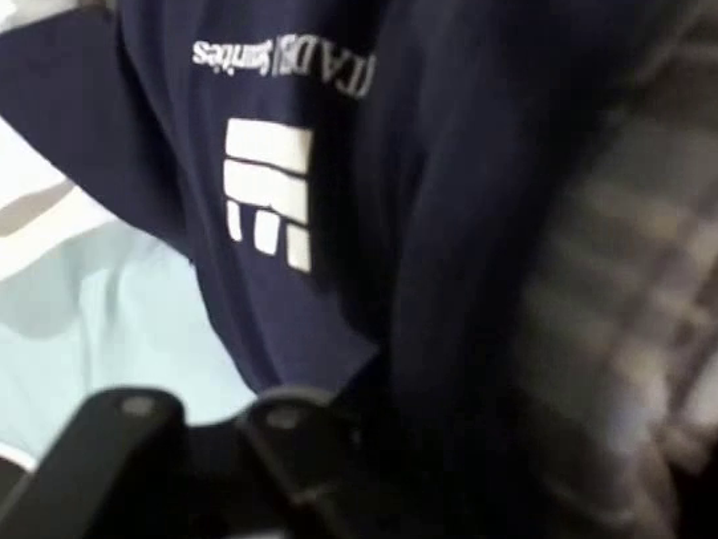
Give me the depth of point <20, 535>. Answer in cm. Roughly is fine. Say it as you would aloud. ten centimetres
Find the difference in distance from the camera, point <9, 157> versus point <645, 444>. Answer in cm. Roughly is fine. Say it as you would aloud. twenty-three centimetres
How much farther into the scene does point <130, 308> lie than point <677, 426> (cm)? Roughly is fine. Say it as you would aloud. thirty-two centimetres
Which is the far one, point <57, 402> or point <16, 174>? point <57, 402>
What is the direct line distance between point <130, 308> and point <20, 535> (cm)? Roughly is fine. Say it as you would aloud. thirty-four centimetres
